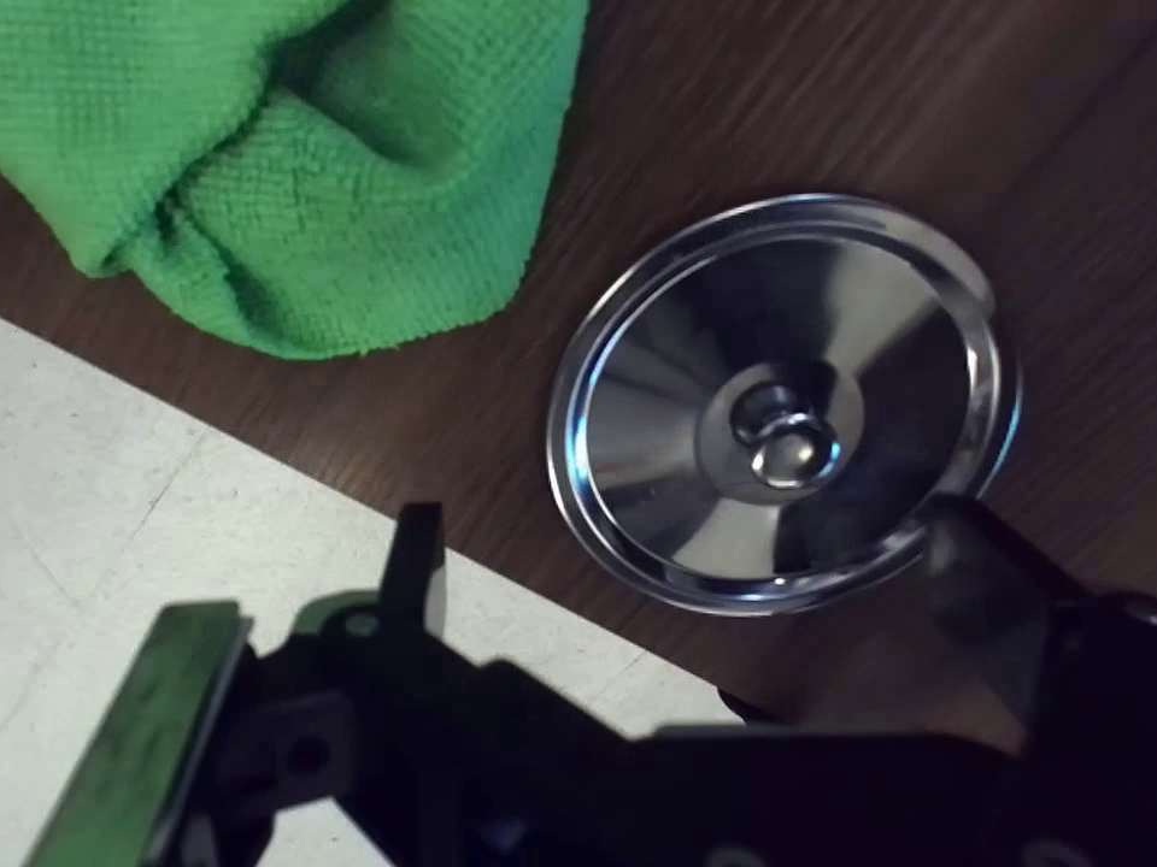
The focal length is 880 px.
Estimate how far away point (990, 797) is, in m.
0.089
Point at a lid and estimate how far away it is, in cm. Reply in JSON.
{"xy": [787, 393], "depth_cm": 18.3}
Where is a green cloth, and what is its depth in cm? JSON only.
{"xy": [279, 152], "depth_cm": 14.4}
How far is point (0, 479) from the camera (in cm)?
98.5
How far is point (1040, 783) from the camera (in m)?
0.081
